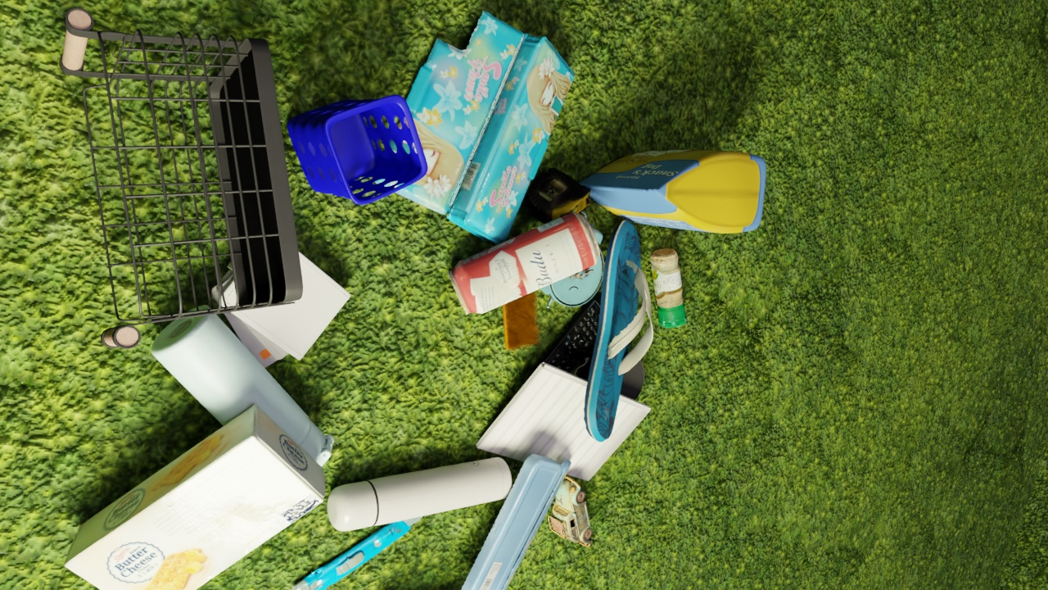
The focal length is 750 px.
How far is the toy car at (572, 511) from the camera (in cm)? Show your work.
Opposite edges: (566, 476), (578, 543)
Physical span ≈ 9.4 cm
Span in the image = √((578 − 566)² + (543 − 476)²) = 68 px
Depth = focal length × physical span / span in the image = 750 × 9.4 / 68 = 103.7 cm
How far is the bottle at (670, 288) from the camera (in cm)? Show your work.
Opposite edges: (663, 248), (673, 328)
Physical span ≈ 11.4 cm
Span in the image = √((673 − 663)² + (328 − 248)²) = 81 px
Depth = focal length × physical span / span in the image = 750 × 11.4 / 81 = 105.6 cm
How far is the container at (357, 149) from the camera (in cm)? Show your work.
Opposite edges: (302, 169), (417, 132)
Physical span ≈ 11.7 cm
Span in the image = √((417 − 302)² + (169 − 132)²) = 121 px
Depth = focal length × physical span / span in the image = 750 × 11.7 / 121 = 72.5 cm
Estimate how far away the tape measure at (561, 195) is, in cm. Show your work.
Opposite edges: (524, 197), (589, 197)
Physical span ≈ 7.8 cm
Span in the image = 589 − 524 = 65 px
Depth = focal length × physical span / span in the image = 750 × 7.8 / 65 = 90.0 cm
